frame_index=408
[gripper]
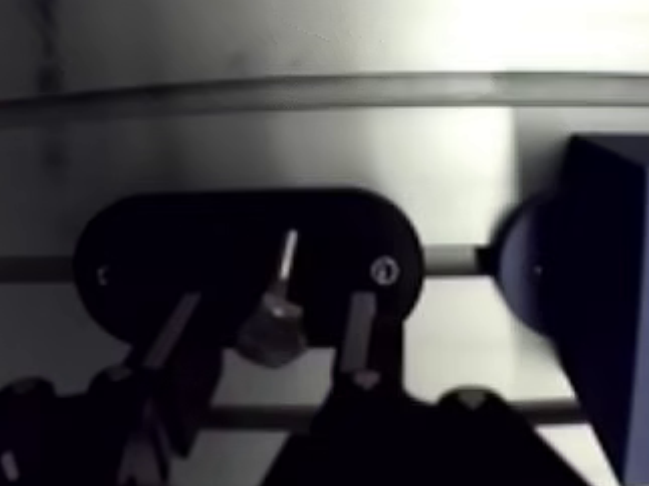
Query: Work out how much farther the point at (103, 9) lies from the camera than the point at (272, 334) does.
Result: I'd say 0.039 meters.
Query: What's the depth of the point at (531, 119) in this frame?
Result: I'd estimate 0.210 meters.
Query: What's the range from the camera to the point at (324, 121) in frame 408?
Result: The depth is 0.216 meters.
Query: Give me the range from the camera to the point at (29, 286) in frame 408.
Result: The camera is 0.238 meters from the point at (29, 286) in frame 408.
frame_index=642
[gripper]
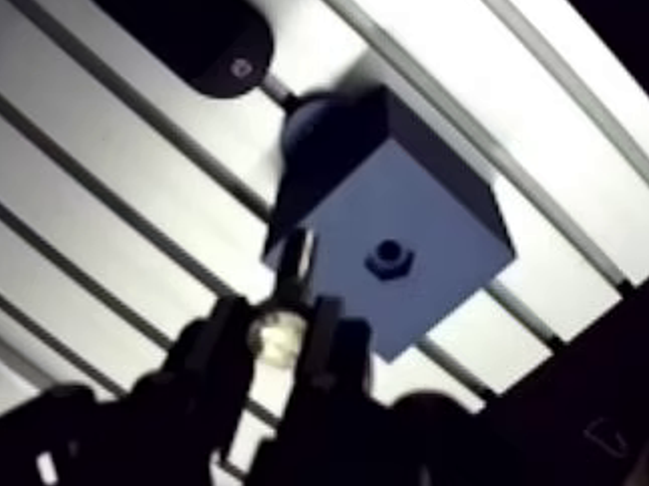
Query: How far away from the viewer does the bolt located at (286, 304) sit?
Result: 0.179 meters.
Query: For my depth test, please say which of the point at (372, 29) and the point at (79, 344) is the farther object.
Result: The point at (79, 344) is the more distant one.
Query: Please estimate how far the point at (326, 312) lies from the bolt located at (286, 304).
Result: Looks like 0.015 meters.
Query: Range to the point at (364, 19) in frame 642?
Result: About 0.341 meters from the camera.
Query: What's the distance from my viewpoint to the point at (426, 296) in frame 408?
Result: 0.225 meters, roughly.
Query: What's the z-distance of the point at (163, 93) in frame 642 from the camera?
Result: Roughly 0.353 meters.
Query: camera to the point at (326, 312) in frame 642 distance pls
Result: 0.167 meters from the camera.
